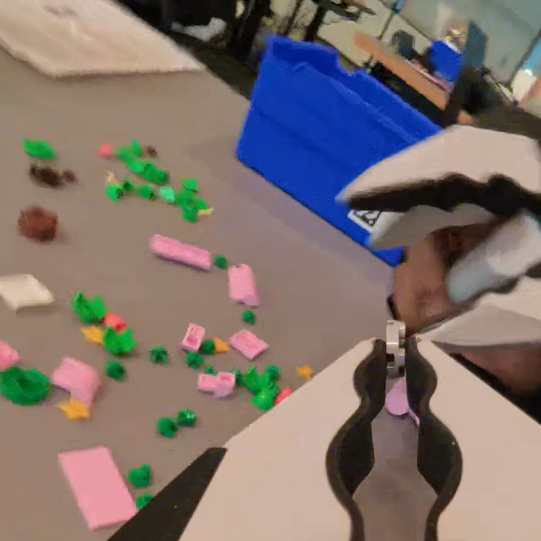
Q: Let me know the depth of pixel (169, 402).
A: I'd say 25.5cm.
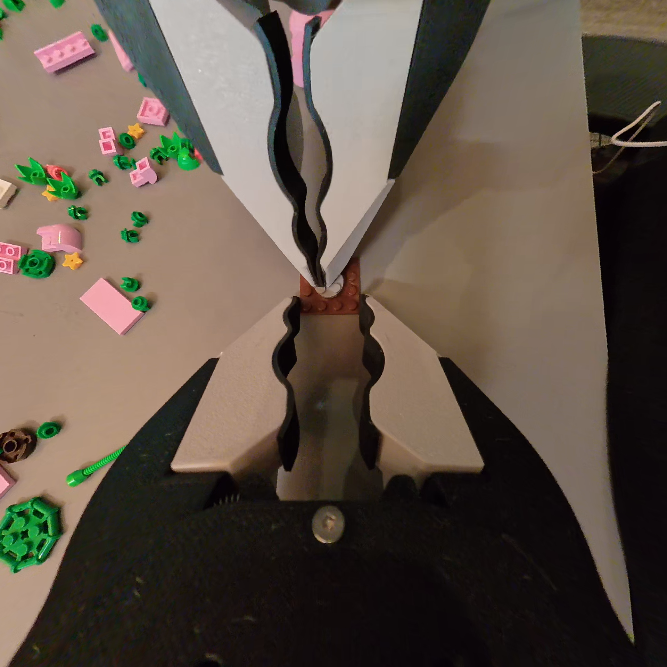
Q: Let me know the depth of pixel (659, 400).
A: I'd say 12.5cm.
